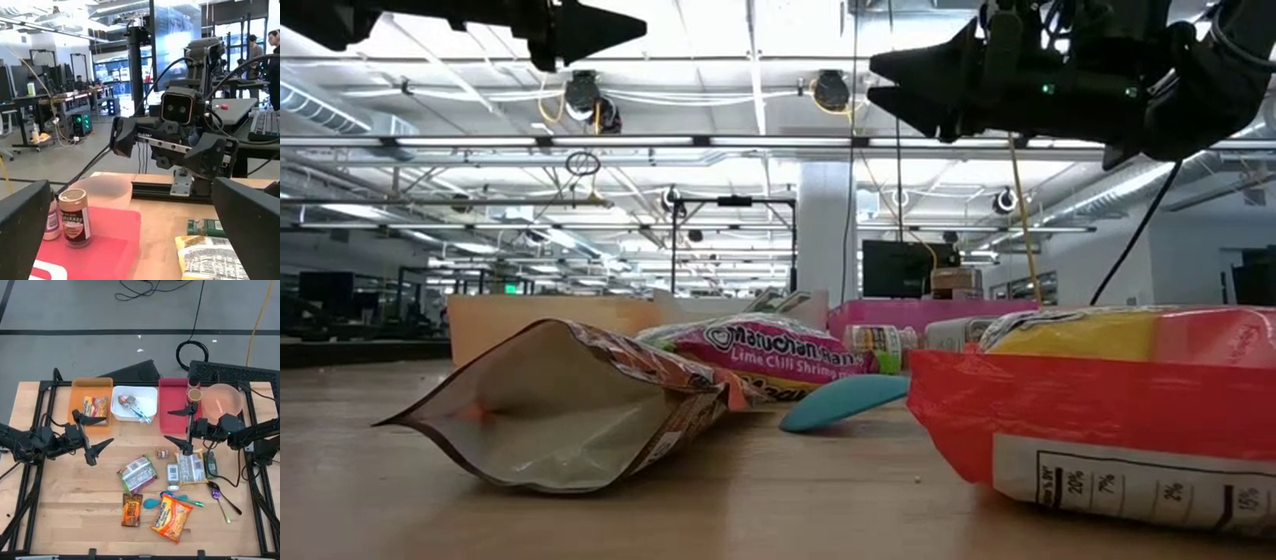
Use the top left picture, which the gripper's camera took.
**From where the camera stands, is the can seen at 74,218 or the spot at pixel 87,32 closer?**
can seen at 74,218

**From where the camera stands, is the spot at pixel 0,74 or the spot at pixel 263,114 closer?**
spot at pixel 263,114

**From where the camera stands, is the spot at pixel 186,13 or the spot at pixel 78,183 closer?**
spot at pixel 78,183

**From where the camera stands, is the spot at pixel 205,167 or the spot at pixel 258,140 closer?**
spot at pixel 205,167

